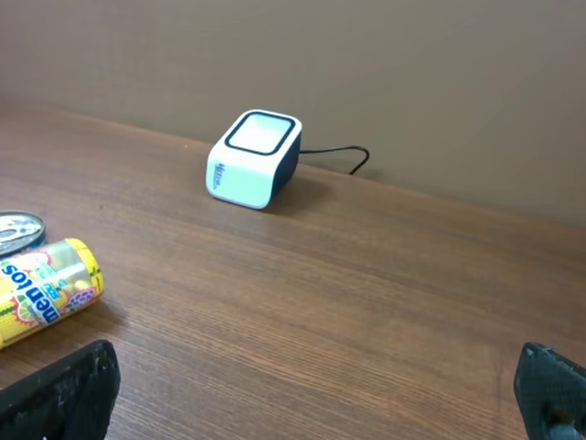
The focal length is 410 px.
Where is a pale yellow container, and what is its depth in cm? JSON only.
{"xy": [4, 300], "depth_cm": 27.3}
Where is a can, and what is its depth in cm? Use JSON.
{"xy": [0, 234], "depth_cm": 35.4}
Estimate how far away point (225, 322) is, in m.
0.340
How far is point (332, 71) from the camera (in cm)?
58.7
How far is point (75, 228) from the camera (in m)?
0.433
